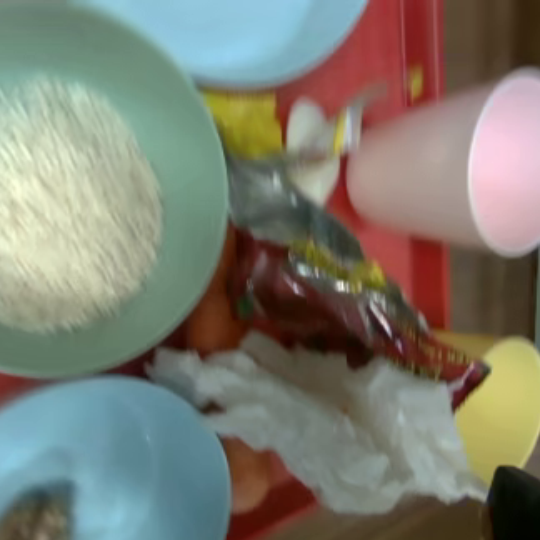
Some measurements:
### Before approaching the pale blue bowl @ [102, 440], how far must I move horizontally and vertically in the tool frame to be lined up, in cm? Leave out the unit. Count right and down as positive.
[-5.4, 8.6]

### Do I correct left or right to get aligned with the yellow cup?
right

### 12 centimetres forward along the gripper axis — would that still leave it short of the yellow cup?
Yes

